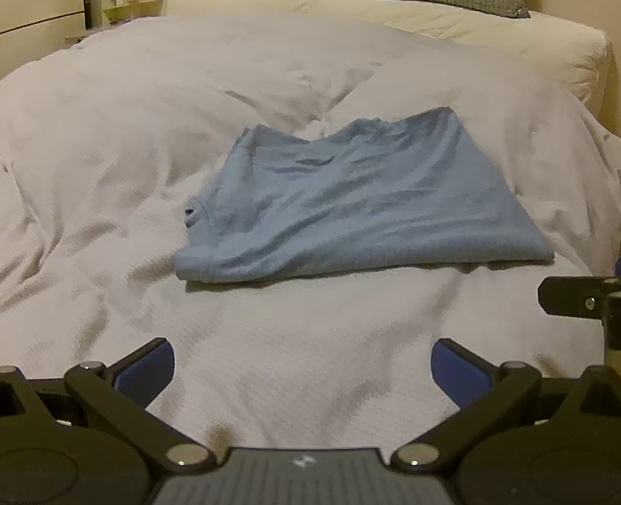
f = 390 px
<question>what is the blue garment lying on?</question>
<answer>a pale, rumpled bed cover</answer>
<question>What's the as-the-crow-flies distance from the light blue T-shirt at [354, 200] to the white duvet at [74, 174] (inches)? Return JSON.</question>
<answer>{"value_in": 11.4}</answer>
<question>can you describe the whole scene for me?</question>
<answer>a blue piece of clothing is lying folded on a pale, rumpled bed cover. black gripper parts with blue pads show along the bottom, and another dark piece pokes in from the right. at the back there's a cream padded edge with part of a darker cushion-like thing on top.</answer>
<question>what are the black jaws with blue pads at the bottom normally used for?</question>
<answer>they're used for gripping and picking things up.</answer>
